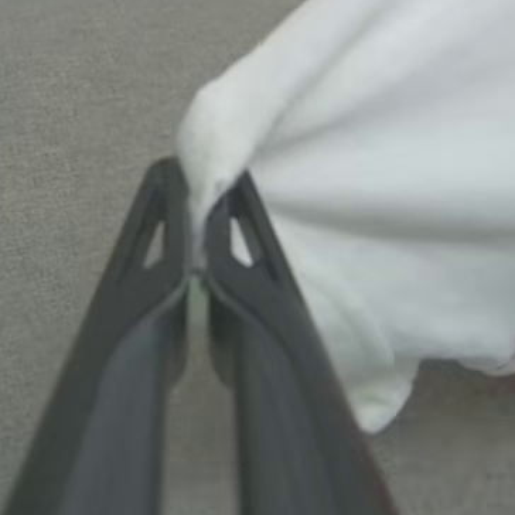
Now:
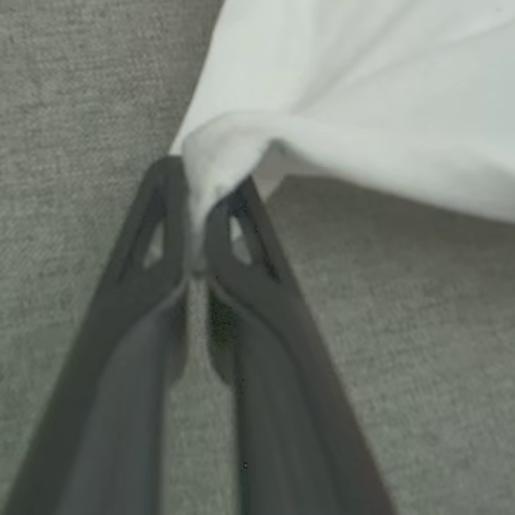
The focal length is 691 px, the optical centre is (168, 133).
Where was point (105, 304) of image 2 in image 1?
on the gripper
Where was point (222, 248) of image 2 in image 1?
on the gripper
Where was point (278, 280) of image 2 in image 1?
on the gripper
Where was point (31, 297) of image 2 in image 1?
out of view
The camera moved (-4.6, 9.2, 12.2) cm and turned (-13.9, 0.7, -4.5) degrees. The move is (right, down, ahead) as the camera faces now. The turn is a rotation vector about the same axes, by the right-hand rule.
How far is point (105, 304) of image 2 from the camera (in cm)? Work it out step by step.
Match in image 1: it moves with the camera, so can't triangulate
Estimated depth ≈ 7.7 cm
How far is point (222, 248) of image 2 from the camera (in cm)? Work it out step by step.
Match in image 1: it moves with the camera, so can't triangulate
Estimated depth ≈ 8.3 cm
